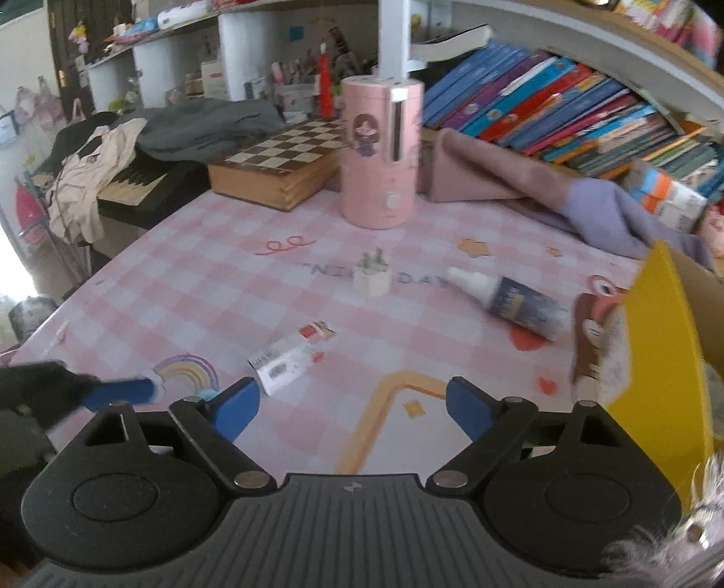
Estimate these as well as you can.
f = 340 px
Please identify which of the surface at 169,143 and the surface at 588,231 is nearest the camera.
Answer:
The surface at 588,231.
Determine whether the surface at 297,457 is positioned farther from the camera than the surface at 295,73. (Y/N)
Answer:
N.
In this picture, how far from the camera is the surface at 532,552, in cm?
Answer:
Roughly 3.5cm.
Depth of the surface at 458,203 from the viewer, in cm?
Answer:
Roughly 42.1cm.
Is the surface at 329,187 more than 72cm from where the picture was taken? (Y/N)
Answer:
N.
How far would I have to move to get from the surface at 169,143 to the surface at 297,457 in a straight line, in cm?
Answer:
Roughly 55.7cm.
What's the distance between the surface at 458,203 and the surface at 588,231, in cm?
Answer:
Roughly 18.6cm.
